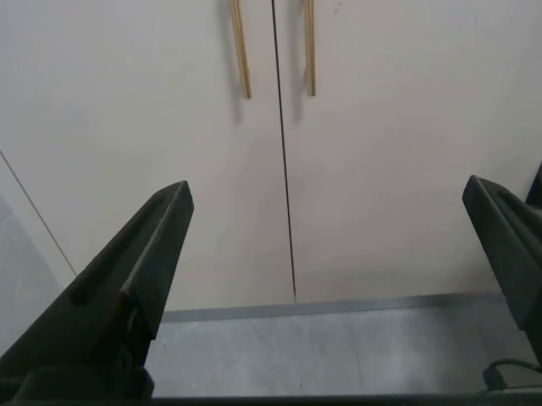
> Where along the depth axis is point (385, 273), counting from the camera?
27.2 in
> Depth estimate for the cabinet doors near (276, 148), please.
20.6 in
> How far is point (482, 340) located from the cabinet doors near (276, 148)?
23.8 in
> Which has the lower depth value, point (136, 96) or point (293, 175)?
Point (136, 96)
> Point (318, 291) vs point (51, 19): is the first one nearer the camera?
No
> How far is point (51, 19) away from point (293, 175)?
13.4 in
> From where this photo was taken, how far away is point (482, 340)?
28.7 in
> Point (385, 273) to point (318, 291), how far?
5.3 in
